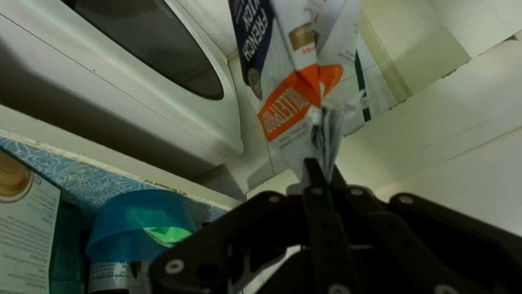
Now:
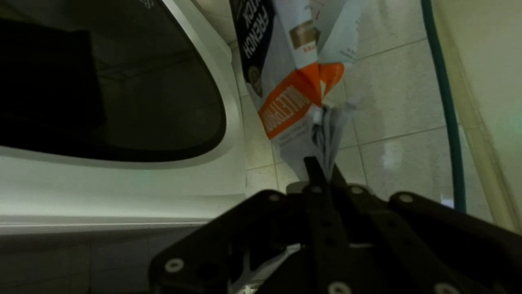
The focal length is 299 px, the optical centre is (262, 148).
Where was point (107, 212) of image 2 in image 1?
[154, 90]
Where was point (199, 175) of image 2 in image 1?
[206, 105]
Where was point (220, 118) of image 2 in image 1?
[222, 90]
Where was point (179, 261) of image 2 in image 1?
on the gripper
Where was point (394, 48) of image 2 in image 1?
hidden
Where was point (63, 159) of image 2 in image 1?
[135, 58]
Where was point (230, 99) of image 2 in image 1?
[229, 84]
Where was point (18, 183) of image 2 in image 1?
[120, 55]
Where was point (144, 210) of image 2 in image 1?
[173, 100]
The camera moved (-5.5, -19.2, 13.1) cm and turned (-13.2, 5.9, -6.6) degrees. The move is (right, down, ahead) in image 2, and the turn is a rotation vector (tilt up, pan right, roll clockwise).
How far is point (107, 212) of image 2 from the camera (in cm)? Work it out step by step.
Match in image 1: (154, 90)
Lens distortion: small
Corrected for the turn = (154, 90) rotated by (13.2, -5.9, 6.6) degrees = (120, -7)
Disparity in y = -7 - 212 = -219 px
Pixels from centre = -7 - 148 = -155 px
Depth = (focal length × move down - pixels from centre × move ahead) / disparity = (299 × (-19.2) - (-155) × 13.1) / (-219) = (-5740.8 - (-2030.5)) / (-219) = -3710.3 / (-219) = 16.9 cm
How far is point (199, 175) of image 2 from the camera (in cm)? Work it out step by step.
Match in image 1: (206, 105)
Lens distortion: small
Corrected for the turn = (206, 105) rotated by (13.2, -5.9, 6.6) degrees = (179, 20)
Disparity in y = 20 - 175 = -155 px
Pixels from centre = 20 - 148 = -128 px
Depth = (focal length × move down - pixels from centre × move ahead) / disparity = (299 × (-19.2) - (-128) × 13.1) / (-155) = (-5740.8 - (-1676.8)) / (-155) = -4064 / (-155) = 26.2 cm
